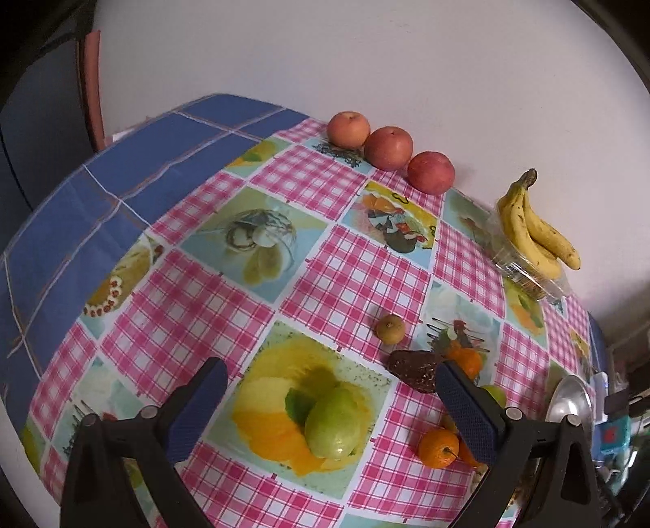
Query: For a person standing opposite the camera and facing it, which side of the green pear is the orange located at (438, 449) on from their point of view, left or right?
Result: left
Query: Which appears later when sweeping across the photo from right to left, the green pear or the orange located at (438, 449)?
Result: the green pear
